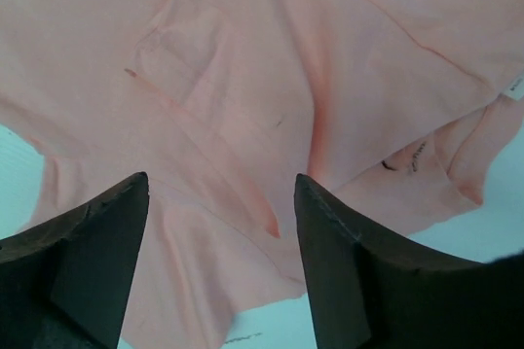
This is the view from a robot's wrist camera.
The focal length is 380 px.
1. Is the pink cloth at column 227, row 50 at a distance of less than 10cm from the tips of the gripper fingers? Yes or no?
no
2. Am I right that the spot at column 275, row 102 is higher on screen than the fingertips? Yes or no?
yes
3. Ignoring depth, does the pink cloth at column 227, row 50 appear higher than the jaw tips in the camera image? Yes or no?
yes
